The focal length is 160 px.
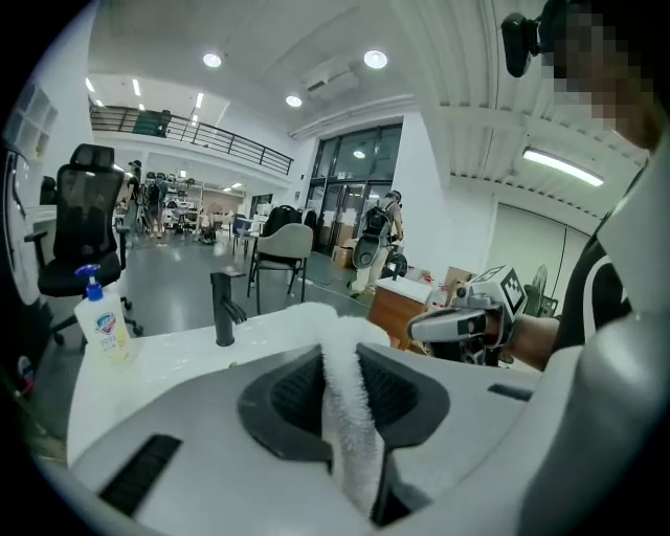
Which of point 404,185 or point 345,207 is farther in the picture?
point 345,207

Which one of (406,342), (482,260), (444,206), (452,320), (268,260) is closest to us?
(452,320)

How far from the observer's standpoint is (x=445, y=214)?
9.554ft

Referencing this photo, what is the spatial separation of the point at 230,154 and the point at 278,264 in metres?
5.523

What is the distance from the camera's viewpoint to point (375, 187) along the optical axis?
429.6 centimetres

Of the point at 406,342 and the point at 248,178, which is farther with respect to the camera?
the point at 248,178

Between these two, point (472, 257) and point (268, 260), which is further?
point (472, 257)

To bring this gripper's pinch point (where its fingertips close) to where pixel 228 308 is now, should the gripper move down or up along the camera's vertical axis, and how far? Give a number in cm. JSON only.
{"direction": "down", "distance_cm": 3.1}

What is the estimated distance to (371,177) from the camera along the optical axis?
4218mm

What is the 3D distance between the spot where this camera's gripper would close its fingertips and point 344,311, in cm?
170.8

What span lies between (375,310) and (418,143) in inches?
162.28

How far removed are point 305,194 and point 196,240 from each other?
13.080ft

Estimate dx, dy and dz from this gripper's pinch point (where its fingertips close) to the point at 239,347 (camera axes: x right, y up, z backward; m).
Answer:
(-0.243, -0.145, -0.213)

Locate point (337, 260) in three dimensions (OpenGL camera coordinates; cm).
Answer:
(2.9, 13.3, -406.3)

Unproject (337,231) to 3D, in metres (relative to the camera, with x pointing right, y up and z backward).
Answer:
(0.037, 1.096, -5.110)

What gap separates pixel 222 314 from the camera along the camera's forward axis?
0.293 m

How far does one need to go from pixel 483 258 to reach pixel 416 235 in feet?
4.933

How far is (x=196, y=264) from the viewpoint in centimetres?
209.5

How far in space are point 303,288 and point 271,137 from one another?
657.5cm

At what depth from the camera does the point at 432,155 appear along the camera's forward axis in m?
2.889

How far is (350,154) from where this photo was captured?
15.403 ft

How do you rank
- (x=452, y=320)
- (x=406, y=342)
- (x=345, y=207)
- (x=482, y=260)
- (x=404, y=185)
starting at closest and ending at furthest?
(x=452, y=320) → (x=406, y=342) → (x=482, y=260) → (x=404, y=185) → (x=345, y=207)

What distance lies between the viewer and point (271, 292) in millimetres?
1742

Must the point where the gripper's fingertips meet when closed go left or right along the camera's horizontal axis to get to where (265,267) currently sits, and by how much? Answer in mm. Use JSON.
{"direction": "left", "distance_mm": 599}

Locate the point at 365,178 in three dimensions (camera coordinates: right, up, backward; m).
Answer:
(0.872, 2.582, -4.321)

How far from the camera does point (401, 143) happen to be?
3.301 meters

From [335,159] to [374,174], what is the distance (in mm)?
1799
